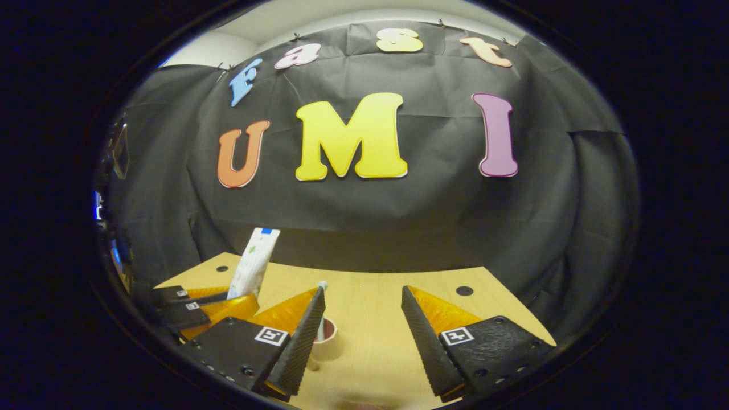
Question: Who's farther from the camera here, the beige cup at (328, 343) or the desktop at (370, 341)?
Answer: desktop

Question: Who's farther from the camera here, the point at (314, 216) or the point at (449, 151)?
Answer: point at (314, 216)

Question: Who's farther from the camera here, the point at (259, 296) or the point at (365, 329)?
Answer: point at (259, 296)

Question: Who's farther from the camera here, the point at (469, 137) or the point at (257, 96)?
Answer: point at (257, 96)

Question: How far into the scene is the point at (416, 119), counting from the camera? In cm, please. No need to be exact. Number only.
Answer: 44

